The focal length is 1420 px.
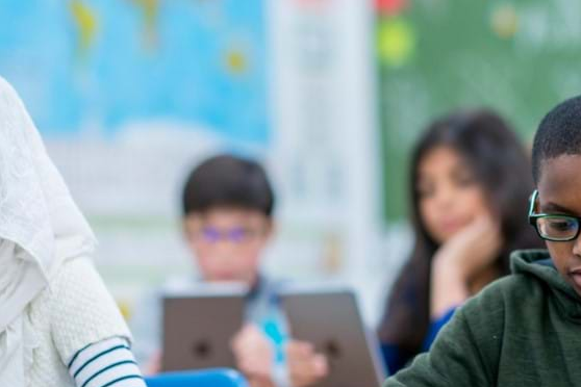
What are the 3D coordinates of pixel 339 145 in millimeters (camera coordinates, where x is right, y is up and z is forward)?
(197, 193, 5639)

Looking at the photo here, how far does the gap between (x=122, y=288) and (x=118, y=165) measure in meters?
0.41

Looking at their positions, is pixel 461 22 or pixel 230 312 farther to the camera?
pixel 461 22

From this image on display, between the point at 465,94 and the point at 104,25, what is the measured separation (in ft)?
5.24

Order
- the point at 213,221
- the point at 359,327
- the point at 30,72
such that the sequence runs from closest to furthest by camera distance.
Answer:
the point at 359,327 < the point at 213,221 < the point at 30,72

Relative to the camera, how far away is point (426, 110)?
570 centimetres

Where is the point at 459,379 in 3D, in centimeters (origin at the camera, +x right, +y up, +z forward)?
(23, -25, 193)

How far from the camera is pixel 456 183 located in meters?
3.49

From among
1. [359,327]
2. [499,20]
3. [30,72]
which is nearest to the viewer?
[359,327]

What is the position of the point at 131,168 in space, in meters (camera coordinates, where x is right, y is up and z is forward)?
(-0.53, 0.09, 4.79)

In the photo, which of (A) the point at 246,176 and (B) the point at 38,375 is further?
(A) the point at 246,176

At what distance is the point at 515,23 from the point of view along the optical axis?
553 cm

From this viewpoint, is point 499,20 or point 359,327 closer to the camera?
point 359,327

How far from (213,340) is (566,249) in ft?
5.43

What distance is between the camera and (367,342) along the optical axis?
3.17 m

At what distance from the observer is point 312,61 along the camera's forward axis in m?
5.52

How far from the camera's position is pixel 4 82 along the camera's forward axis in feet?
6.83

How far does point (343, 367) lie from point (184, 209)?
807 millimetres

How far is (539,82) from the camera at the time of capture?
17.9 ft

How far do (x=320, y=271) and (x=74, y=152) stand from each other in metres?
1.30

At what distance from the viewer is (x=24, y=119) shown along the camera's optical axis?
2082 mm

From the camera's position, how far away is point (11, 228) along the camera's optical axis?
1977 millimetres

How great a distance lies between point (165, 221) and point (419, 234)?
153 centimetres
